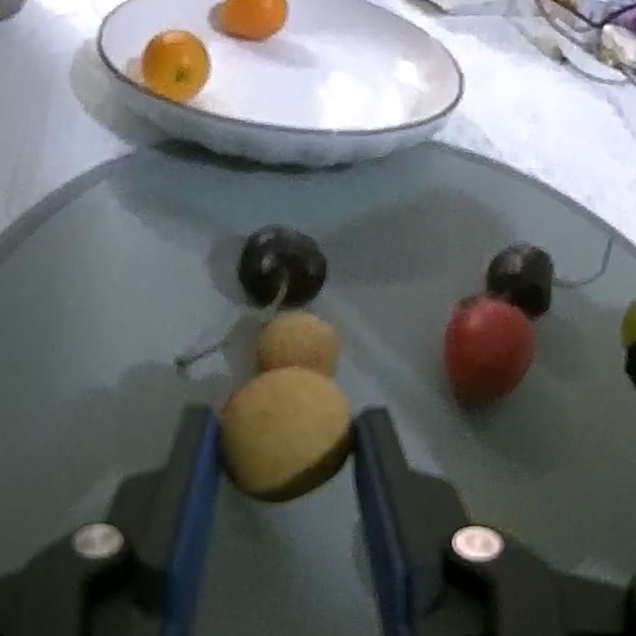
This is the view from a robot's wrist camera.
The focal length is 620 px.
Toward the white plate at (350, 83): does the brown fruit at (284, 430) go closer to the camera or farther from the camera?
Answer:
Farther.
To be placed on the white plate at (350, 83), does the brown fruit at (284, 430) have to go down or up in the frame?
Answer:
Up.
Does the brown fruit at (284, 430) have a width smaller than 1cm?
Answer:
No.
